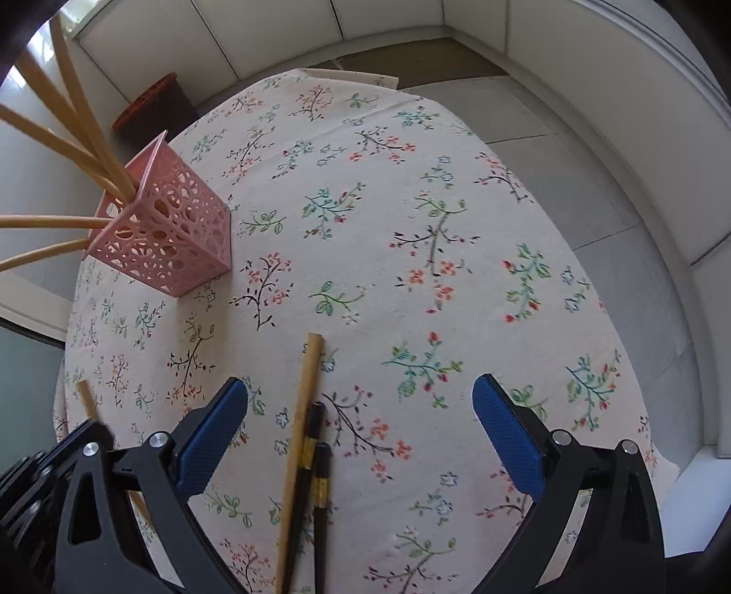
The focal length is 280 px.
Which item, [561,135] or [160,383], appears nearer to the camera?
[160,383]

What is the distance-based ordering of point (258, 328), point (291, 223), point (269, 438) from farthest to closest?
point (291, 223) > point (258, 328) > point (269, 438)

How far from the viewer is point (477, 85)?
585 millimetres

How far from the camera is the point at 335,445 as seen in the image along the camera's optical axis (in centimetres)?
14.8

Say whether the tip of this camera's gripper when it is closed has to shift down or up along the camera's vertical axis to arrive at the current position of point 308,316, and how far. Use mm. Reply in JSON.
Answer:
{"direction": "up", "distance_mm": 27}

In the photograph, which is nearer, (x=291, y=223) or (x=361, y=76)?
(x=291, y=223)

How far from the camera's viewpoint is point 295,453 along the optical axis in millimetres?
147

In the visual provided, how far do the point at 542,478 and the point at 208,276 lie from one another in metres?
0.23

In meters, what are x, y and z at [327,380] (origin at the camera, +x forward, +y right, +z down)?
(0.161, -0.020, 0.046)

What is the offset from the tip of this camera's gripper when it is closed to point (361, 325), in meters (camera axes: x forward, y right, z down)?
(0.038, -0.001, -0.023)

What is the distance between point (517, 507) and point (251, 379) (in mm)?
187

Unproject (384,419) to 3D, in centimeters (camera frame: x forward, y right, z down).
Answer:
(14.8, 1.3, 6.5)

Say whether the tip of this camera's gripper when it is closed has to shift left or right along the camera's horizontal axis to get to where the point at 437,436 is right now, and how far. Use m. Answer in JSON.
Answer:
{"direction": "right", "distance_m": 0.041}

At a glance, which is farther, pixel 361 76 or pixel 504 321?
pixel 361 76

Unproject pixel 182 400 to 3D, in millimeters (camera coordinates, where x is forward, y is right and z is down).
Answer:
(178, -138, 77)

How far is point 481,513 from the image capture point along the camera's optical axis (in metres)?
0.12

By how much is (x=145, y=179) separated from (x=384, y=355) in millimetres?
177

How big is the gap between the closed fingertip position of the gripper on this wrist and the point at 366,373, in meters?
0.03

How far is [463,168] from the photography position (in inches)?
7.38

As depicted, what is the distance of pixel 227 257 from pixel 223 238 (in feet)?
0.06

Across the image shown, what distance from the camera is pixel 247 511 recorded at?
142 millimetres

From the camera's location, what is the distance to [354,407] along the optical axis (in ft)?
0.50

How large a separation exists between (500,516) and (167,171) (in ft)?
0.98

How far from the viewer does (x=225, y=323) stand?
0.622 feet

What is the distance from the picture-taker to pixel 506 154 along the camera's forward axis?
0.49m

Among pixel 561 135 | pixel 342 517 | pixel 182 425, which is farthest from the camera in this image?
pixel 561 135

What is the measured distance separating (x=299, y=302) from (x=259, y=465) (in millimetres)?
113
